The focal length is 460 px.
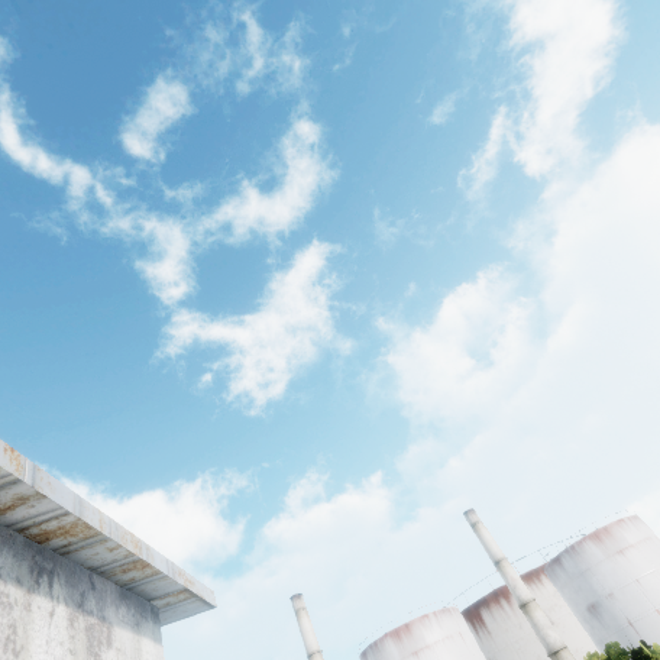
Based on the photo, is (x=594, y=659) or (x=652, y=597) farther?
(x=652, y=597)

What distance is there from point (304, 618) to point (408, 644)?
12485mm

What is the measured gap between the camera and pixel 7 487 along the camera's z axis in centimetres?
270

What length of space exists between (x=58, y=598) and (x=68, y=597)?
5.0 inches

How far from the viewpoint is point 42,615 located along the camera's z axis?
9.61ft

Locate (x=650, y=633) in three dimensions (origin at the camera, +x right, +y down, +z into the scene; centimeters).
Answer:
(3192, 3065, 4683)

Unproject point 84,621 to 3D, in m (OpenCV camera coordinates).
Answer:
(-1.87, 2.23, 3.32)

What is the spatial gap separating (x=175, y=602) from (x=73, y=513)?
7.25 feet

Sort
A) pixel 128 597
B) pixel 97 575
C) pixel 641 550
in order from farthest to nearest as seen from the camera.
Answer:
1. pixel 641 550
2. pixel 128 597
3. pixel 97 575

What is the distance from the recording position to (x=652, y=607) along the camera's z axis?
4779 centimetres

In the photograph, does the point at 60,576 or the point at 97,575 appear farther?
the point at 97,575

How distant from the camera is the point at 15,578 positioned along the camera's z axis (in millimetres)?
2837

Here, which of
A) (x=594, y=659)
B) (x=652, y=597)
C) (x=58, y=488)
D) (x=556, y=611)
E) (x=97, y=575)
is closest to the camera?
(x=58, y=488)

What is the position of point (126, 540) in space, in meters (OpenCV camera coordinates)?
(-1.68, 1.75, 3.64)

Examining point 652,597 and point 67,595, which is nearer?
point 67,595

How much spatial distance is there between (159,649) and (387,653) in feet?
183

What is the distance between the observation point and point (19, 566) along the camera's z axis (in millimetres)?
2919

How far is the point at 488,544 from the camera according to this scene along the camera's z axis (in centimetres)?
5486

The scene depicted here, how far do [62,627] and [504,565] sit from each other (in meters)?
60.0

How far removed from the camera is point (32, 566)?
3038mm

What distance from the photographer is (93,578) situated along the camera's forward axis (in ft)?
12.1

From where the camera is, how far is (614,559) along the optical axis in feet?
168

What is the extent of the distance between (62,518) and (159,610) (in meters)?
2.25
